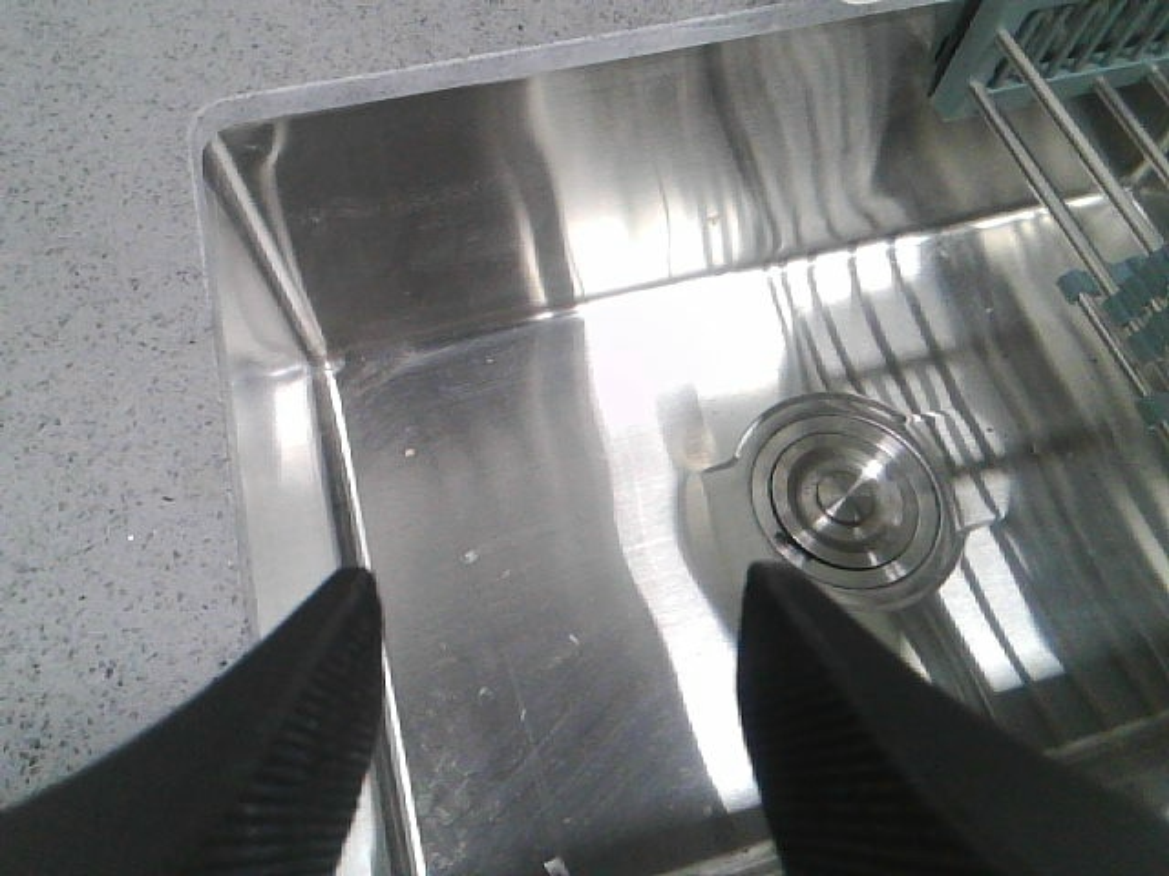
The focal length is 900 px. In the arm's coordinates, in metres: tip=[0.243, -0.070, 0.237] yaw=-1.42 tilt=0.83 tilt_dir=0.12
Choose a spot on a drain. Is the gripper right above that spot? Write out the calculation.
Drain: at (850, 502)
Where the gripper would land: (520, 787)
Error right in the image ≈ 0.187 m
Error up in the image ≈ 0.154 m
Image right, in the arm's axes = (cos(yaw), sin(yaw)) = (cos(-1.42), sin(-1.42)) = (0.150, -0.989)
Image up, in the arm's axes = (-sin(yaw), cos(yaw)) = (0.989, 0.150)
Move = error right × image right + error up × image up = 0.187 × (0.150, -0.989) + 0.154 × (0.989, 0.150) = (0.180, -0.162) m
Target = tip + move = (0.243, -0.070) + (0.180, -0.162) = (0.423, -0.232) m
Length of the move = √(0.180² + (-0.162)²) = 0.242 m
Lined up (within 0.02 m)? 0.242 ≥ 0.02, so no
